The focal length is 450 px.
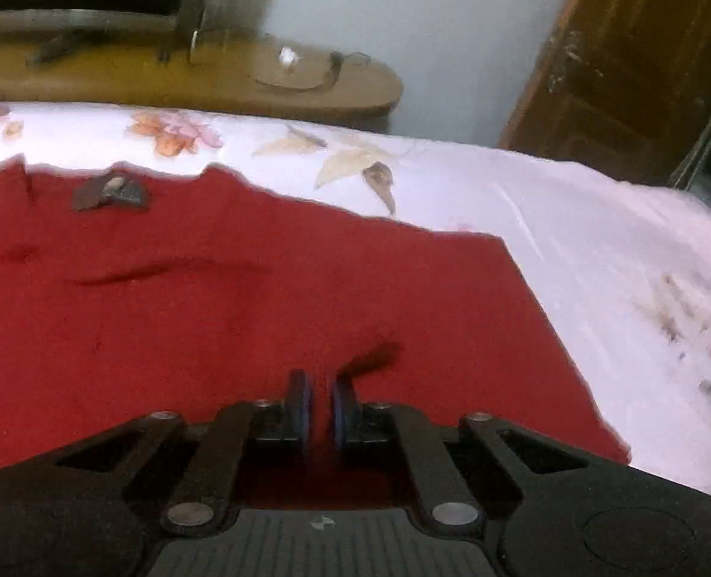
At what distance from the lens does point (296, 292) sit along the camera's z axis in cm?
18.3

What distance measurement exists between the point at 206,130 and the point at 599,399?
0.304 meters

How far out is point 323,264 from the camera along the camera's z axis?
0.202 metres

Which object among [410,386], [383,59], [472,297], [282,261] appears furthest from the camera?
[383,59]

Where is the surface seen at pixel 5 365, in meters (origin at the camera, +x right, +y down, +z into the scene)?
(-0.119, 0.028, 0.119)

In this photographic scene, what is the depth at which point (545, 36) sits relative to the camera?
114.1cm

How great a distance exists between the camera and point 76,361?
0.132m

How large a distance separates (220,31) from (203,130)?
0.680 meters

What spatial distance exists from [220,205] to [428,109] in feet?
3.806

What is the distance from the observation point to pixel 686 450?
0.720 ft

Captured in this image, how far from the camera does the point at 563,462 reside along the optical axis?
8.1 cm

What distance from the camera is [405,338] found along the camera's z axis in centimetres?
18.6

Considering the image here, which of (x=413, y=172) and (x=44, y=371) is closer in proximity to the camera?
(x=44, y=371)

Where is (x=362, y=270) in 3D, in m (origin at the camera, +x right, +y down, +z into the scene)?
(0.003, -0.008, 0.207)

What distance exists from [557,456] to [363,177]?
257 mm

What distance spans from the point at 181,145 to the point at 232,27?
76.9 cm

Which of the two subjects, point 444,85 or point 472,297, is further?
point 444,85

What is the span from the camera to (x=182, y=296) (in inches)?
6.53

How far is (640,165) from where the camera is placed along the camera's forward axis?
1460mm

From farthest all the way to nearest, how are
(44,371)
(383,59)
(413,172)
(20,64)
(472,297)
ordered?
(383,59) > (20,64) > (413,172) > (472,297) > (44,371)

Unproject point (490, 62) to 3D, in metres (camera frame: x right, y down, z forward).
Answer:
(0.407, -0.657, 1.169)

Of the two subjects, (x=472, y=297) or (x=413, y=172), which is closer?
(x=472, y=297)

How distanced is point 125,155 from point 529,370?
9.88 inches
